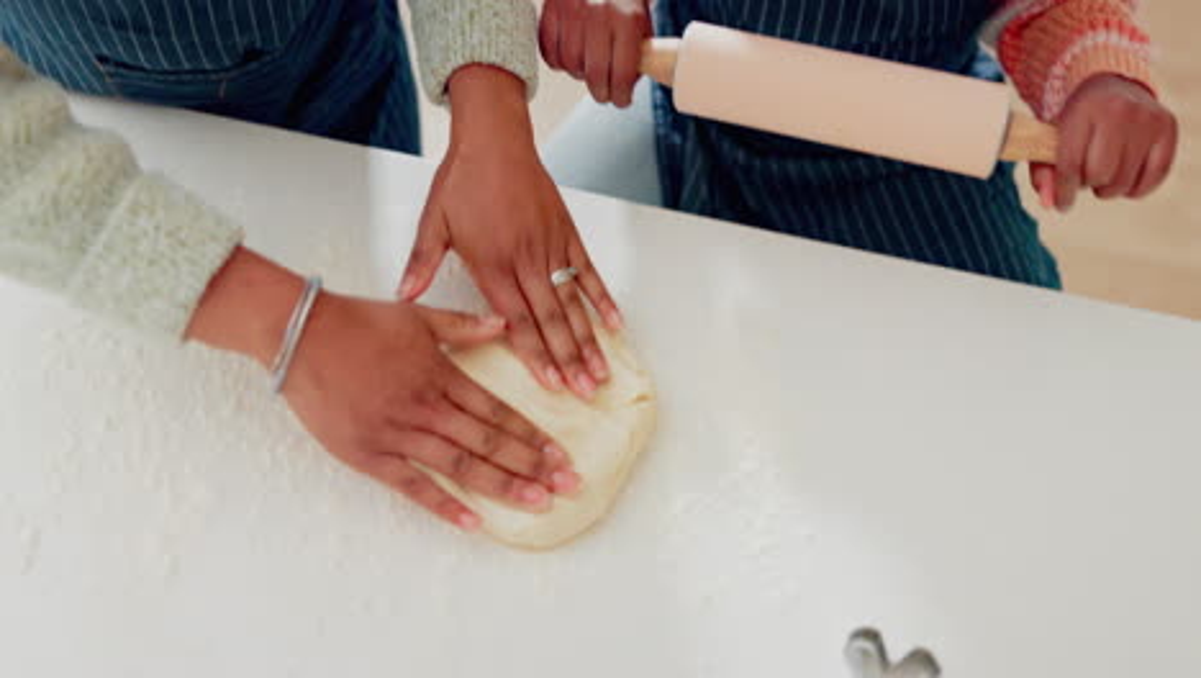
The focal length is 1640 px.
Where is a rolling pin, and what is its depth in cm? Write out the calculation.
Position in the image: (848, 101)
Edges: (642, 55), (1058, 142)
Size in pixels = √((1058 − 642)² + (142 − 55)²) = 425 px
Real size ≈ 25.0 cm
Distance from the camera = focal length × real size / size in pixels = 1640 × 25.0 / 425 = 96.5 cm
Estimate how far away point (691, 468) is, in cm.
90.6
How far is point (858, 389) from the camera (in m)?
0.932
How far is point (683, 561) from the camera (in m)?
0.873
